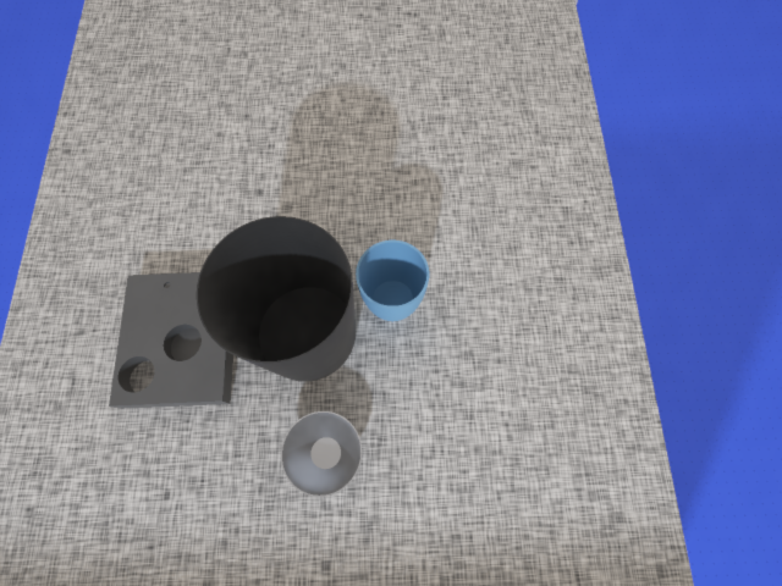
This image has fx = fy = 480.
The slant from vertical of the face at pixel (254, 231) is 3°.
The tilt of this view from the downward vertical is 19°.
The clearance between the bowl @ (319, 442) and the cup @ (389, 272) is 5in.
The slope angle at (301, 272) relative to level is 87°.
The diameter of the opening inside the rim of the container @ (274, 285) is 5in.
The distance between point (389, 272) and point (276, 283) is 5in.
